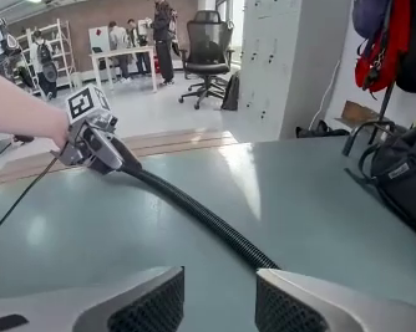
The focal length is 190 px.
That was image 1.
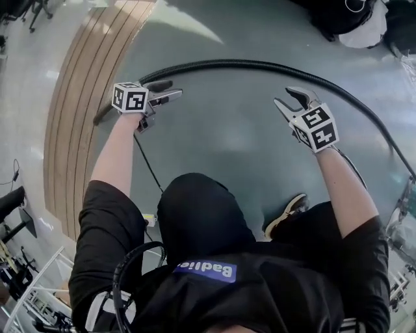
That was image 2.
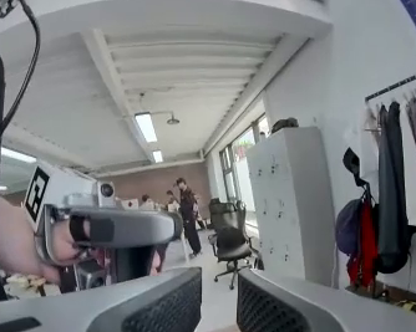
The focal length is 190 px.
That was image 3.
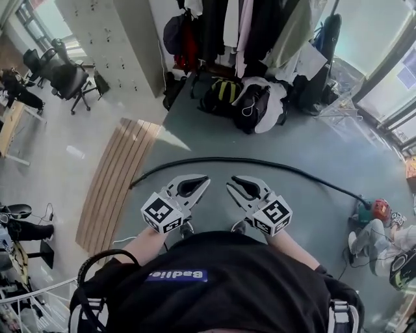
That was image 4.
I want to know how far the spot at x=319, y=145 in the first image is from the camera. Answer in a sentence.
It's roughly 0.831 meters from the lens.

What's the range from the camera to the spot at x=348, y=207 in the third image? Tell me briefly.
Around 1.051 meters.

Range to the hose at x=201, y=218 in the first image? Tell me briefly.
Close to 0.465 meters.

